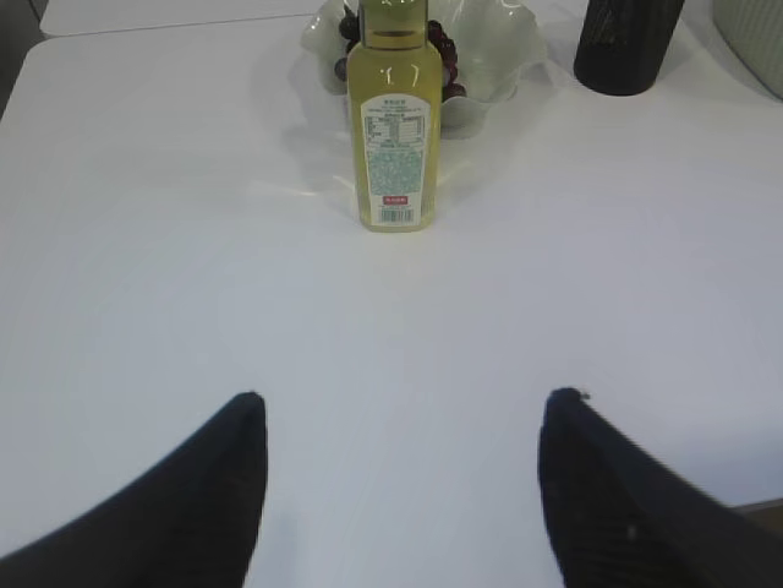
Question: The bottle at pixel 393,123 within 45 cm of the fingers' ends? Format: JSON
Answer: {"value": true}

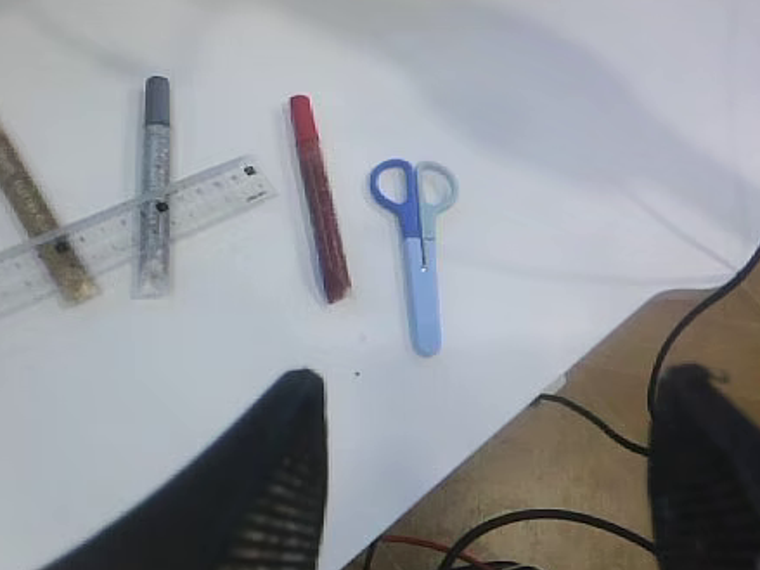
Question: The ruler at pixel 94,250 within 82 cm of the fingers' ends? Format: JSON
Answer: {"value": true}

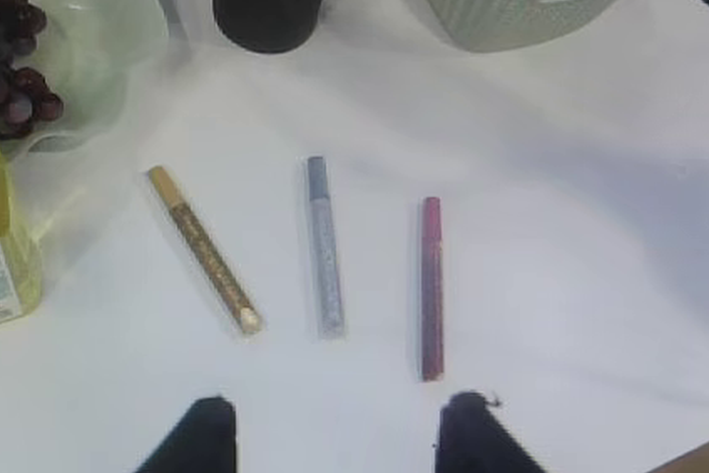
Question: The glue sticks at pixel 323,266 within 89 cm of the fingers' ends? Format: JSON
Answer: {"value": true}

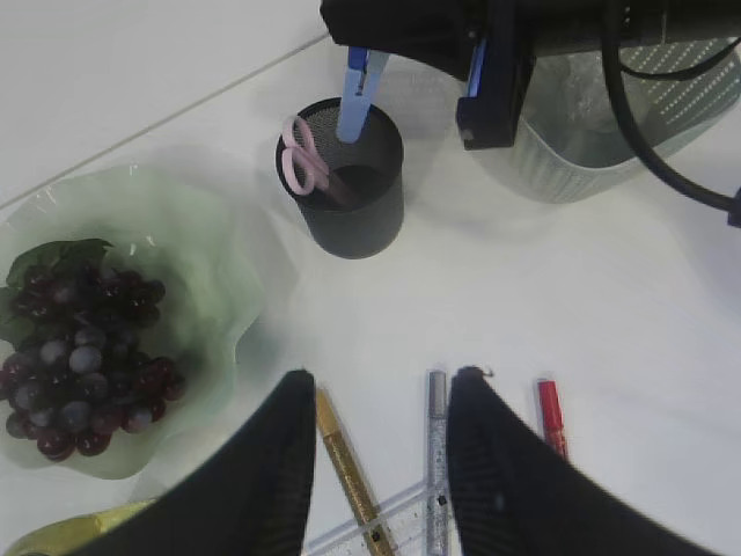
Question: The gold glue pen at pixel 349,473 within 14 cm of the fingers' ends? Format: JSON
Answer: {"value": false}

